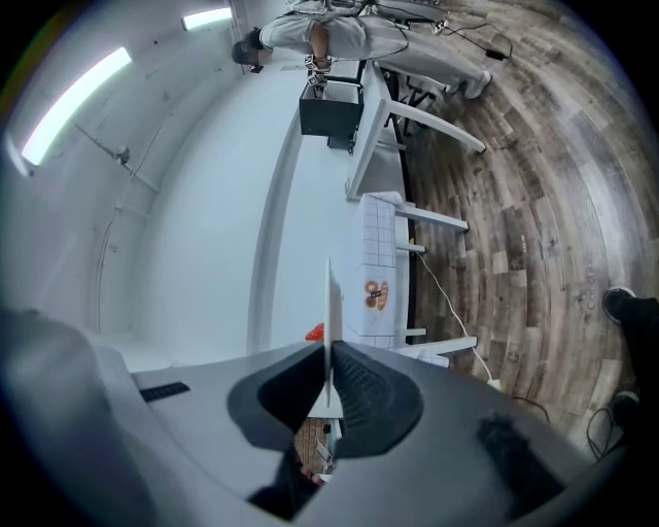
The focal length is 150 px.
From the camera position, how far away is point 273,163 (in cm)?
128.5

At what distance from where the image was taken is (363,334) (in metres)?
0.592

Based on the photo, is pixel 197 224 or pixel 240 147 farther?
pixel 240 147

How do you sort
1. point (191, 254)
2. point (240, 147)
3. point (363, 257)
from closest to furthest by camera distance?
point (363, 257) → point (191, 254) → point (240, 147)

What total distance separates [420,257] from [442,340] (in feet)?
2.420

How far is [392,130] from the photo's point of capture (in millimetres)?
1651

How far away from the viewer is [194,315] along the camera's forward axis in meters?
0.987

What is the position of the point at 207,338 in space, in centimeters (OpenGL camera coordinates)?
(-98.9, -59.2, -96.8)

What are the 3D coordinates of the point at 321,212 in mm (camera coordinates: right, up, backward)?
(-94, 464, -1365)

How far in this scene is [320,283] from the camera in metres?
1.251

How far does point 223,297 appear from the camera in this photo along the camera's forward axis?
3.423 feet

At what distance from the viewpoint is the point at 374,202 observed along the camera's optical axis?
717mm

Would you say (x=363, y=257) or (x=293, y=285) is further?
(x=293, y=285)

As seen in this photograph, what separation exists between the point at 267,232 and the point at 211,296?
70.8 cm

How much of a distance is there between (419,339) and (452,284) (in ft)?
1.882

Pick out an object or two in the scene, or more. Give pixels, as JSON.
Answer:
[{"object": "plate", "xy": [331, 309]}]

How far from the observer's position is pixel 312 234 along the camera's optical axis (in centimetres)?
131.9

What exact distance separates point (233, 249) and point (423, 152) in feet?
6.602
